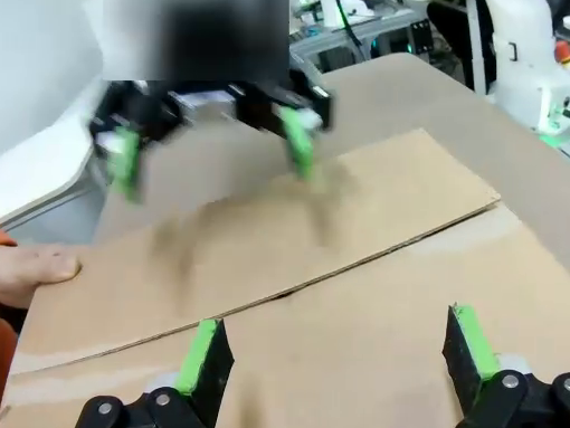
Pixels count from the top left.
- Where along the depth axis is the surface at 331,297, counting from the camera?
- 20.5 cm.
- Where along the depth axis is the surface at 24,249, counting from the camera?
- 31.6 cm.
- Where along the depth axis is the surface at 474,304, counting from the camera?
- 17.2 cm.
- Where along the depth axis is the surface at 219,143, counting from the camera?
- 63.0 cm.
- Where along the depth axis is the surface at 333,132, counting from the camera?
- 55.9 cm.
- Where along the depth axis is the surface at 424,235, counting from the camera?
- 21.6 cm.
- If you stretched a string from the surface at 24,249 straight to the surface at 474,304, how long would it be?
- 35.6 cm.
- From this vantage point, how far off is the surface at 507,383?
- 8.7 cm.
